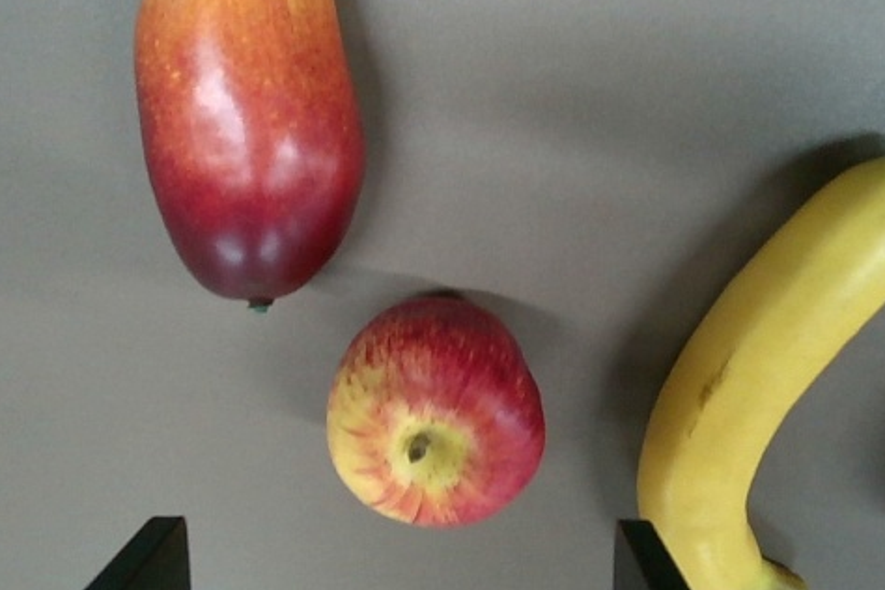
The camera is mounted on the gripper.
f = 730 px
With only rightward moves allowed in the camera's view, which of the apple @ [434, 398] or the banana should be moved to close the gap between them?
the apple
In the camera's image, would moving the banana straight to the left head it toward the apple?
yes
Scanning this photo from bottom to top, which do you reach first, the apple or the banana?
the apple
